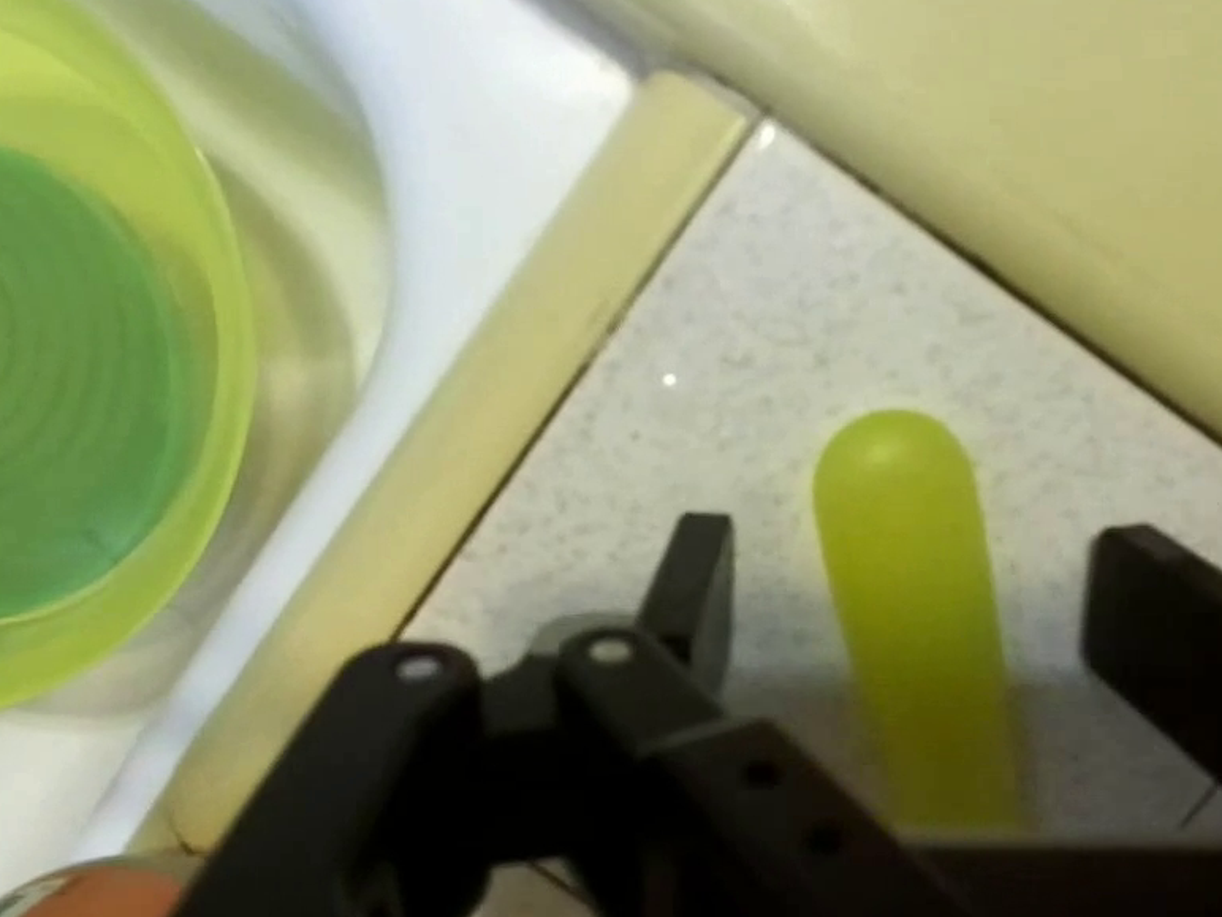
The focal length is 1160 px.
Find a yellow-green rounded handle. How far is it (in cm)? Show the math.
Position in the image: (914, 589)
Edges: (846, 639), (995, 611)
Apparent size = sqrt((995 - 846)^2 + (639 - 611)^2) = 152 px
Real size: about 2.1 cm
Depth = focal length * real size / apparent size = 1160 * 2.1 / 152 = 16.0 cm
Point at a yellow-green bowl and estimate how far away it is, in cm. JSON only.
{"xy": [209, 403], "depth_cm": 28.8}
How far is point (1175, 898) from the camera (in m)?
0.089
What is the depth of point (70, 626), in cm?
28.9
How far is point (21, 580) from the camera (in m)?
0.299
